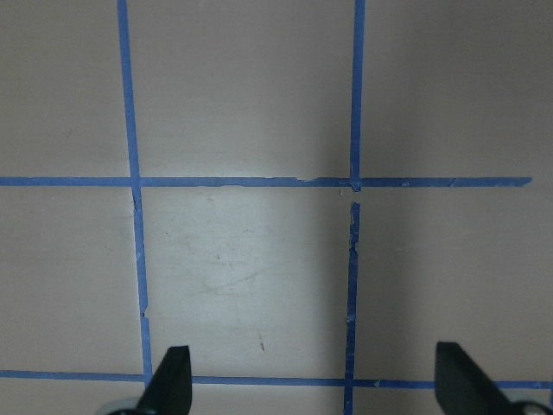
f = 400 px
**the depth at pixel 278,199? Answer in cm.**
43.8

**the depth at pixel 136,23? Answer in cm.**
40.9

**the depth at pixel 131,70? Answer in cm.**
41.8

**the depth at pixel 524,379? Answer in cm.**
46.9

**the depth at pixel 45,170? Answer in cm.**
44.2

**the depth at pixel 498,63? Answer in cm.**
40.4

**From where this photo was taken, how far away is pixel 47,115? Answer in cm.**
43.0

